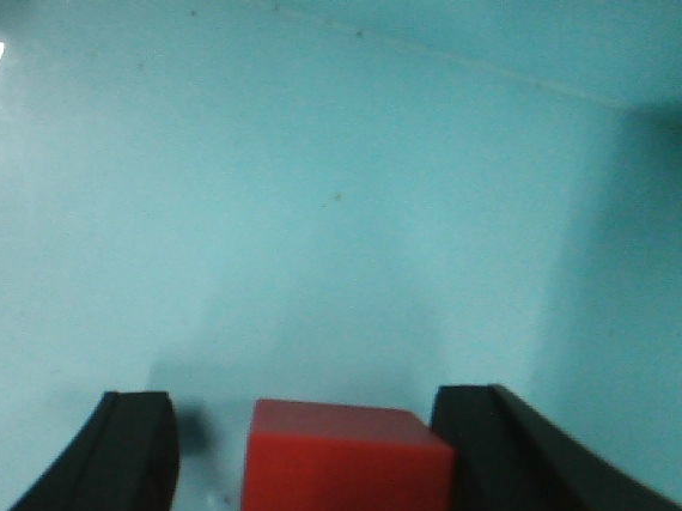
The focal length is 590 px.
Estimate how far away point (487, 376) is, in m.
0.140
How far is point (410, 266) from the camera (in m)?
0.141
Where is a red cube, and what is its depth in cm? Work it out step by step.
Position in the image: (348, 484)
Opposite edges: (244, 485), (448, 502)
Size in pixels = sqrt((448 - 244)**2 + (502 - 485)**2) = 205 px
Real size ~ 3.4 cm
Depth = focal length * real size / size in pixels = 590 * 3.4 / 205 = 9.8 cm
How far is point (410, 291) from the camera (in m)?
0.140
